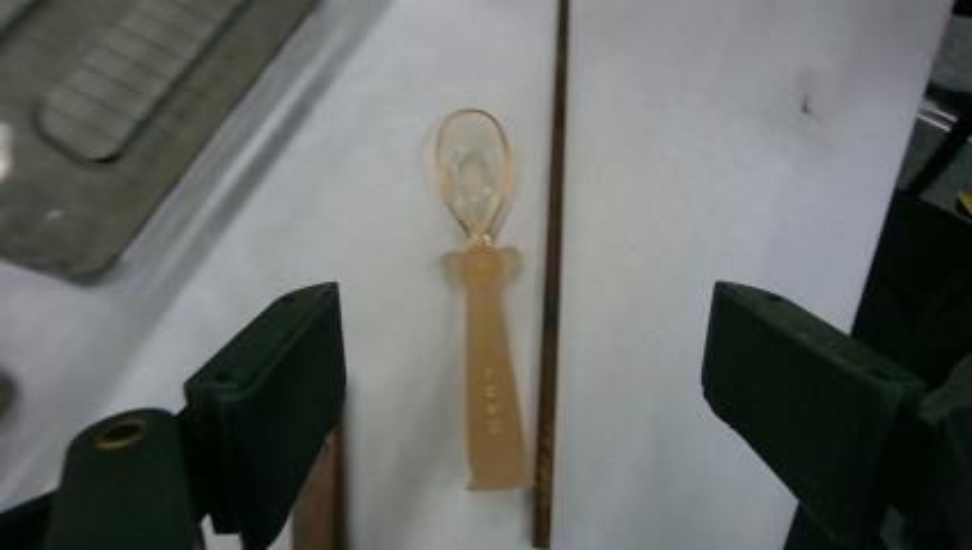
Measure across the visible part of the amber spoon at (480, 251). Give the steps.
True size ≈ 14.0 cm
Opposite edges: (470, 110), (498, 489)
Size in the image = √((498 − 470)² + (489 − 110)²) = 380 px
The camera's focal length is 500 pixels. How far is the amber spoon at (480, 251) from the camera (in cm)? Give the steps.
Depth = focal length × true size ÷ size in the image = 500 × 14.0 ÷ 380 = 18.4 cm
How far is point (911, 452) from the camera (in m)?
0.063
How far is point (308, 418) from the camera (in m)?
0.079
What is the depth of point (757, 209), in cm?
19.8
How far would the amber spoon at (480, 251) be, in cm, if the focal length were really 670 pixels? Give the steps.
Depth = focal length × true size ÷ size in the image = 670 × 14.0 ÷ 380 = 24.7 cm
